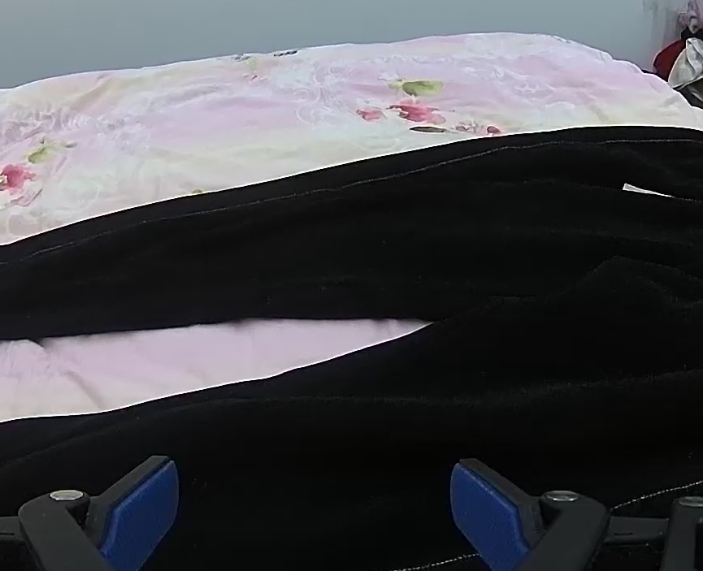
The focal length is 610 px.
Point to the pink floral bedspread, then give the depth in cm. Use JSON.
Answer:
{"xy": [147, 123], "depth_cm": 87.8}

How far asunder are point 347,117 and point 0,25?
1863mm

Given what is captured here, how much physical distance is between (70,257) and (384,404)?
0.385 meters

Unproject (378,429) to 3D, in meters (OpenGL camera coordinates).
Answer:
(0.016, -0.081, -0.337)

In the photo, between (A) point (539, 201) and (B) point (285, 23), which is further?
(B) point (285, 23)

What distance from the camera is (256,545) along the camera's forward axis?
0.311 m

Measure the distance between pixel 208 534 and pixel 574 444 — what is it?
219 mm

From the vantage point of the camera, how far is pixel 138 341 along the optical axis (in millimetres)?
486

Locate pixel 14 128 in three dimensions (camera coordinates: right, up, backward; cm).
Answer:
(-59.3, 28.9, -93.4)

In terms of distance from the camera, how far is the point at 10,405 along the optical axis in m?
0.432

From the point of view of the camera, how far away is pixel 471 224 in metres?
0.559

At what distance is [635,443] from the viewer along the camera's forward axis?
0.329 meters

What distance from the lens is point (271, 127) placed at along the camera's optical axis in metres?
0.798

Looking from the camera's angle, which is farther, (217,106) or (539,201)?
(217,106)

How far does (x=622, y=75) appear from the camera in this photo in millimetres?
824

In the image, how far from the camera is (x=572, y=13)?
6.415 feet

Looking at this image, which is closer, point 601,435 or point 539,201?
point 601,435

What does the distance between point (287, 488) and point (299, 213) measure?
0.323 meters
